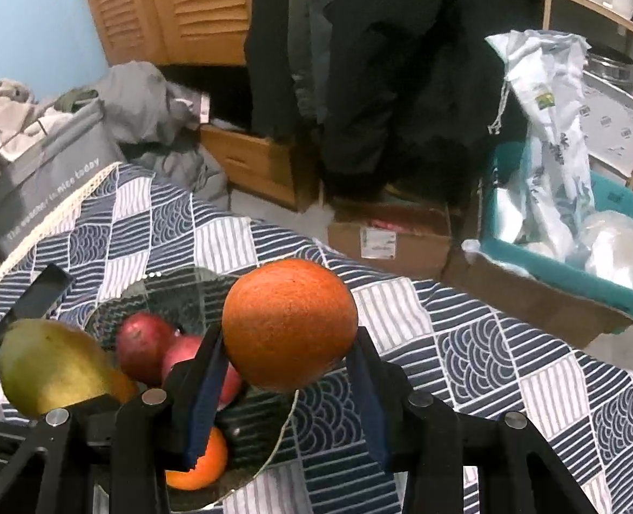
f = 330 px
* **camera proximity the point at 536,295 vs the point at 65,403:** point at 65,403
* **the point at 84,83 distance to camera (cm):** 83
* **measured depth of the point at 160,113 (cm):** 70
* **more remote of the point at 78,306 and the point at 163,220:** point at 163,220
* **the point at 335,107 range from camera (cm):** 48
